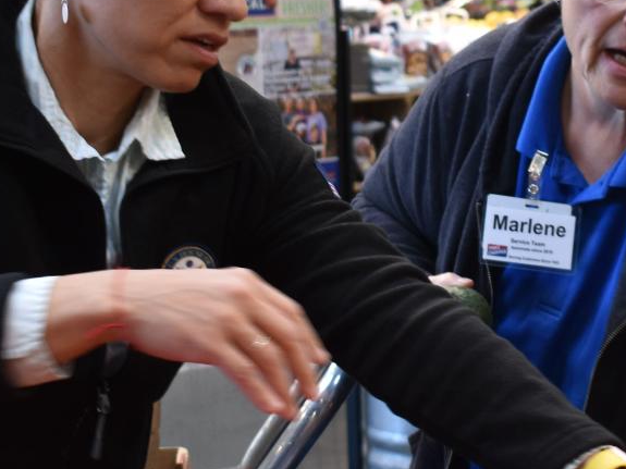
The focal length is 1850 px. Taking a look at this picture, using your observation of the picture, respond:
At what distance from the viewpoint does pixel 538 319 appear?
2387 mm

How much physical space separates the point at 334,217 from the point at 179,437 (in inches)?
125

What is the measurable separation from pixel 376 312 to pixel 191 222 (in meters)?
0.21

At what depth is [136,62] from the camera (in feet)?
5.68

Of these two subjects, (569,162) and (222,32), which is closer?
(222,32)

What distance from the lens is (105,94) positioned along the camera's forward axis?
1824mm

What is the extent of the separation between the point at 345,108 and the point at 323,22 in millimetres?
418

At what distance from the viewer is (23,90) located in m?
1.78

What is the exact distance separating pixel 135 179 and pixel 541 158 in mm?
739

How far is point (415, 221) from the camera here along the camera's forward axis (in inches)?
103

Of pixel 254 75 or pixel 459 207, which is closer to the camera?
pixel 459 207

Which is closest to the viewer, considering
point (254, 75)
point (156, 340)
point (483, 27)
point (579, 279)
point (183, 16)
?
point (156, 340)

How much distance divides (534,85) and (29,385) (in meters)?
1.12

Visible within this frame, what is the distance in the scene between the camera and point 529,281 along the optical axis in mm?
2380

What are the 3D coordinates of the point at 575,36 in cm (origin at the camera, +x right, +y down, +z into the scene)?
(32, -25, 228)

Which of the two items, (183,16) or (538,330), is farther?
(538,330)

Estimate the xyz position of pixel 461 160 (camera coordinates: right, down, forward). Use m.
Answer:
(0.20, -0.10, 2.50)

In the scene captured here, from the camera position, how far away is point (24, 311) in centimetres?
146

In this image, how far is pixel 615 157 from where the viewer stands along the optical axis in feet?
7.73

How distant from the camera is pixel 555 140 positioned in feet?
7.87

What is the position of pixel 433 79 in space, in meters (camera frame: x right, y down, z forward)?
(0.17, -0.21, 2.55)

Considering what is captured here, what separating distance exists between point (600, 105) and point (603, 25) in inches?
6.6

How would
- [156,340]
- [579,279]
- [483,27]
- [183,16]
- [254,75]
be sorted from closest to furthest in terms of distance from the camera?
[156,340] < [183,16] < [579,279] < [254,75] < [483,27]
